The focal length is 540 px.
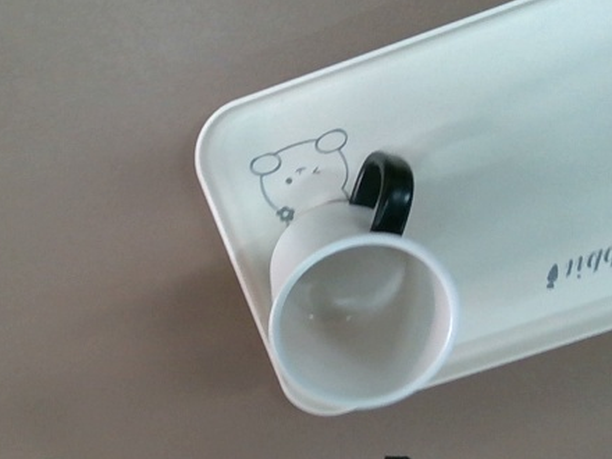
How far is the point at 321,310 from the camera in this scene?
0.351m

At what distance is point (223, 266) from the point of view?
339 millimetres

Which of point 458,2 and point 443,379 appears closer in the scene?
point 458,2

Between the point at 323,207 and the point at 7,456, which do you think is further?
the point at 7,456

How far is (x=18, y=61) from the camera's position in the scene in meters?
0.292

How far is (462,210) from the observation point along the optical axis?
346mm

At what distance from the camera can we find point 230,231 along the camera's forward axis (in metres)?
0.332

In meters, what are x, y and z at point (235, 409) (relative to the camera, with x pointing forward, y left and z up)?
(0.369, 0.050, -0.127)

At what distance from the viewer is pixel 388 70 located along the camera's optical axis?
1.036ft

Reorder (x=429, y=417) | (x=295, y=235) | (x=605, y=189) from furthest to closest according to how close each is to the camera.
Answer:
(x=429, y=417)
(x=605, y=189)
(x=295, y=235)

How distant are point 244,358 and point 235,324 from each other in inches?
1.02

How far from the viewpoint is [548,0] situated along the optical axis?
0.315m

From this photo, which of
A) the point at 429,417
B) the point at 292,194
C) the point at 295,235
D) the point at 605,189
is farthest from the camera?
the point at 429,417

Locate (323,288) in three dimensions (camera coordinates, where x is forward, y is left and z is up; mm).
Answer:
(347, -11, -38)

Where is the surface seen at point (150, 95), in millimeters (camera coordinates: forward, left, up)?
(306, 89, 76)

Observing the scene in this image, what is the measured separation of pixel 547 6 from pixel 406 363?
21.2 centimetres

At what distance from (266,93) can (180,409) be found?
220 millimetres

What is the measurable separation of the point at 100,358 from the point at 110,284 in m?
0.055

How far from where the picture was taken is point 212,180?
0.321 metres

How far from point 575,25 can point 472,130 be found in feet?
0.251

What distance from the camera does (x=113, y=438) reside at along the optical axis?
365 mm

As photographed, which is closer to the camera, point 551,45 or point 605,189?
point 551,45

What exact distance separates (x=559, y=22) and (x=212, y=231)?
231 millimetres
